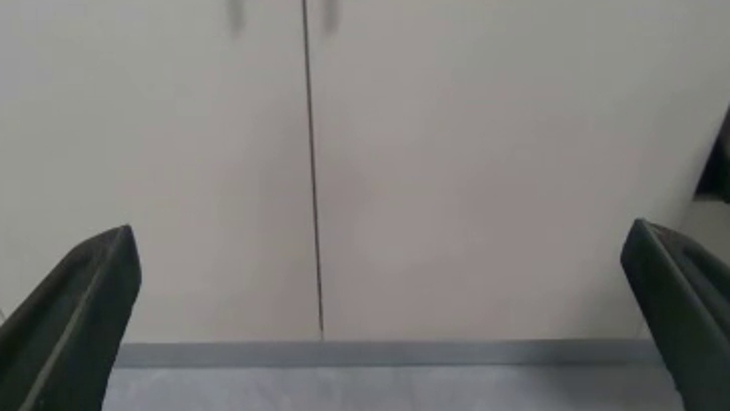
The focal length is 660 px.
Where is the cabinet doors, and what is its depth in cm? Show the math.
Position in the image: (459, 108)
Opposite edges: (314, 123), (719, 123)
Size in pixels = 719 - 314 = 405 px
Real size ~ 41.0 cm
Depth = focal length * real size / size in pixels = 660 * 41.0 / 405 = 66.8 cm
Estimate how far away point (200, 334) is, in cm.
86.7
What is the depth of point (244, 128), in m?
0.656
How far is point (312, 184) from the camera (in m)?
0.706
